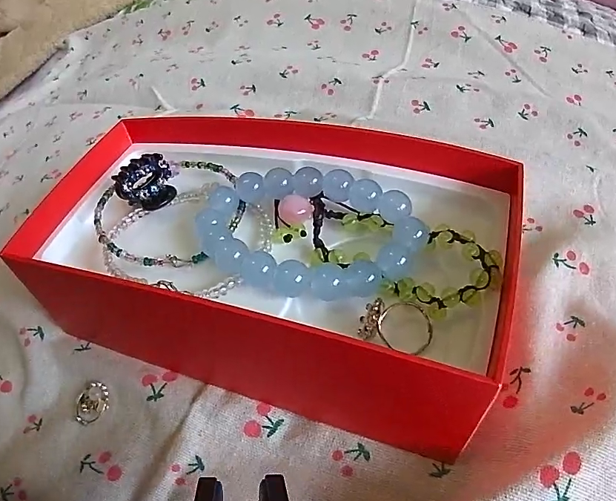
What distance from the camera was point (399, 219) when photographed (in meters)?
0.151

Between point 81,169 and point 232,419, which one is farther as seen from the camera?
point 81,169

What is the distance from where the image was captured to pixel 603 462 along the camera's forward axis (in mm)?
105

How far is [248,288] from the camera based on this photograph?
147 millimetres

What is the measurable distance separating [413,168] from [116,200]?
4.67 inches

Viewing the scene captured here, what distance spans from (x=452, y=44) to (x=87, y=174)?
283mm

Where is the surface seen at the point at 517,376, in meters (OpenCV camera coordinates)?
(0.077, 0.041, 0.149)

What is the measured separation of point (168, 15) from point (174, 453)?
1.433 feet

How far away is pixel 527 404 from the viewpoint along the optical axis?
0.457 feet

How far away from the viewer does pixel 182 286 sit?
0.151m

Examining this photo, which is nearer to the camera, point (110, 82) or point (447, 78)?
point (447, 78)

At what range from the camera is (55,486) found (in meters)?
0.136

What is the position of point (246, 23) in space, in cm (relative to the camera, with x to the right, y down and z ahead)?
(-4.7, -21.3, 38.3)

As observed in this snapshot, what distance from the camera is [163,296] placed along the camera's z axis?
12.4 cm

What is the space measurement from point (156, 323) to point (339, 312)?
58mm

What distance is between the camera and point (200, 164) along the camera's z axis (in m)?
0.193

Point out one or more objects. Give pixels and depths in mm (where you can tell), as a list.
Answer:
- red box (389,388): 114 mm
- blue bead bracelet (308,238)
- gold ring (404,327)

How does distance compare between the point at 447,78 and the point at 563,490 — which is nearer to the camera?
the point at 563,490
